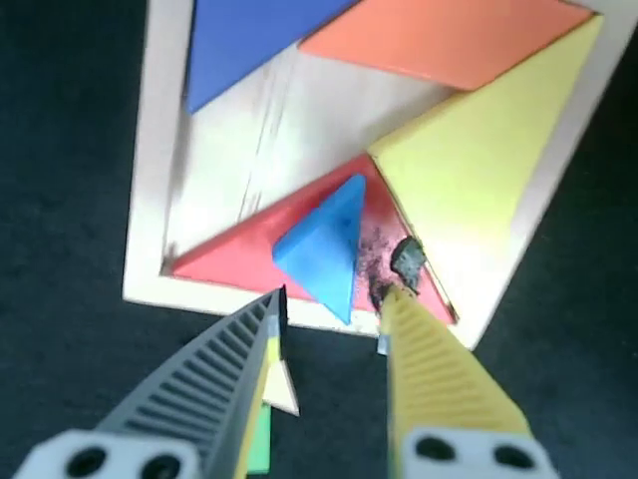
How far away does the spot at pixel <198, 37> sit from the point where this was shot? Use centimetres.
About 10.5 cm.
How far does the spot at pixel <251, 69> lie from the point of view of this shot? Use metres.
About 0.109 m.
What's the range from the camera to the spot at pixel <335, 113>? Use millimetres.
About 121 mm.
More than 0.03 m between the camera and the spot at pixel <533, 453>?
Yes.
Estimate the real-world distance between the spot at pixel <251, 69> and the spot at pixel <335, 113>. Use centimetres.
About 2.5 cm.
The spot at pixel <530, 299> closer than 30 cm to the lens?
Yes.
